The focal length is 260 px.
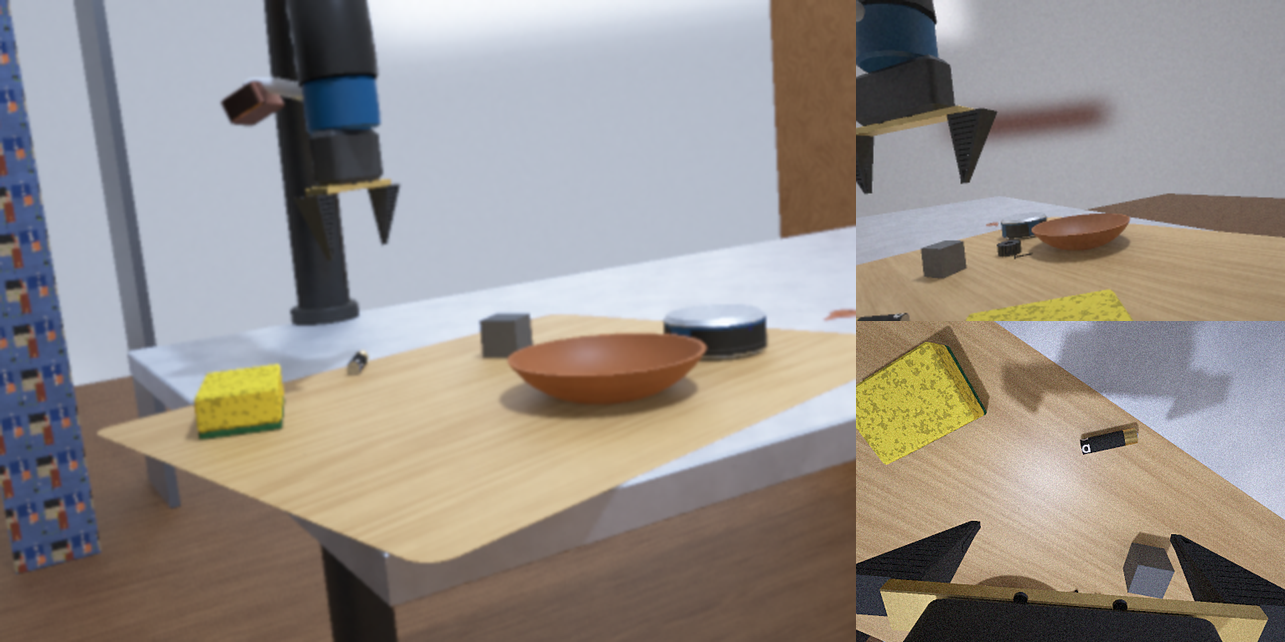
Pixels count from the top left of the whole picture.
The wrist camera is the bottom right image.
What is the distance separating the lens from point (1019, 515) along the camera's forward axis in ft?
0.917

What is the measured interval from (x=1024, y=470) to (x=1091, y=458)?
0.217 ft

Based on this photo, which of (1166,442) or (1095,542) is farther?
(1095,542)

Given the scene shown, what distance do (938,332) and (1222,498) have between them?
0.299 meters

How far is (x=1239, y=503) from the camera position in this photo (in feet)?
0.861

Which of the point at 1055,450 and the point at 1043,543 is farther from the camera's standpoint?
the point at 1043,543

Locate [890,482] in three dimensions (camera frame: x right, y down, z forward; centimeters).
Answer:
(-18.6, 0.0, 27.1)

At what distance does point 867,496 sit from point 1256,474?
0.395m

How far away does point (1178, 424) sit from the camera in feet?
0.773

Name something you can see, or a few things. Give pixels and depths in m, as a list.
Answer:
- block (1147, 570): 0.254 m
- battery (1109, 441): 0.230 m
- sponge (914, 402): 0.206 m

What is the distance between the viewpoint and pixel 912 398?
0.205m

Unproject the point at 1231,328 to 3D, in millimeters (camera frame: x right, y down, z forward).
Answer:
(126, -120, 206)

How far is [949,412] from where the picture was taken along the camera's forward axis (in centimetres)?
20.8

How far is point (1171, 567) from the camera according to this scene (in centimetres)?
25.7

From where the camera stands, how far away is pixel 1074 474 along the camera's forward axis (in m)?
0.258

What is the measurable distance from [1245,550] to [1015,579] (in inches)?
10.21

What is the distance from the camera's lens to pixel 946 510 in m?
0.281

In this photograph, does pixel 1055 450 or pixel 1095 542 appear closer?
pixel 1055 450
